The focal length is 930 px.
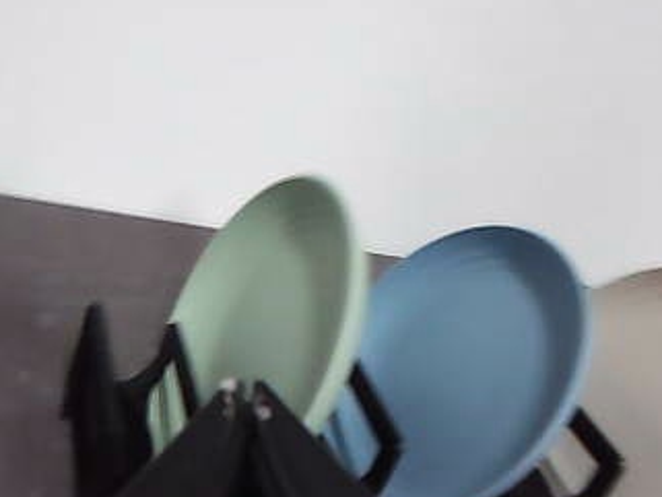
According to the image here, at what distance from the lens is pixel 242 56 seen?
831 mm

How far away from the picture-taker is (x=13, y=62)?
30.37 inches

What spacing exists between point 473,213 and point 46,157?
431mm

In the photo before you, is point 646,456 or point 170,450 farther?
point 646,456

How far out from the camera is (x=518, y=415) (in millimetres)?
544

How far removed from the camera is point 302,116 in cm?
87.4

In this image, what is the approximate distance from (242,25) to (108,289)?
275 millimetres

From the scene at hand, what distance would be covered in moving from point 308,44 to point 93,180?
231 mm

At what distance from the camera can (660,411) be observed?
666mm

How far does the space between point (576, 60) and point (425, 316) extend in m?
0.412

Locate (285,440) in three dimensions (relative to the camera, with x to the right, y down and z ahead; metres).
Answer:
(-0.005, 0.022, 0.110)

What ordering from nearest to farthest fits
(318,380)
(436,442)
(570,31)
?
(318,380) < (436,442) < (570,31)

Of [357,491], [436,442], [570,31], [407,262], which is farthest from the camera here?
[570,31]

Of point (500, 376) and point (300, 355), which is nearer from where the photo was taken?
point (300, 355)

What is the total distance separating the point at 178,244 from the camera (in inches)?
31.42

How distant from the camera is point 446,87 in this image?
35.49 inches

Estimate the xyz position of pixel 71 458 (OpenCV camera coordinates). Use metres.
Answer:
(-0.145, 0.118, 0.516)

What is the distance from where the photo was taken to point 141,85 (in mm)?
815

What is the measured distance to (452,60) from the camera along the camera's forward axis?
0.889 metres

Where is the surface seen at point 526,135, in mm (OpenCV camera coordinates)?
(193, -113, 948)

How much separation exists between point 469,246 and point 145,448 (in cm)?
25.1

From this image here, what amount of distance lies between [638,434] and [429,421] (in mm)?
165

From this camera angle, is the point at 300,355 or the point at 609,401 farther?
the point at 609,401
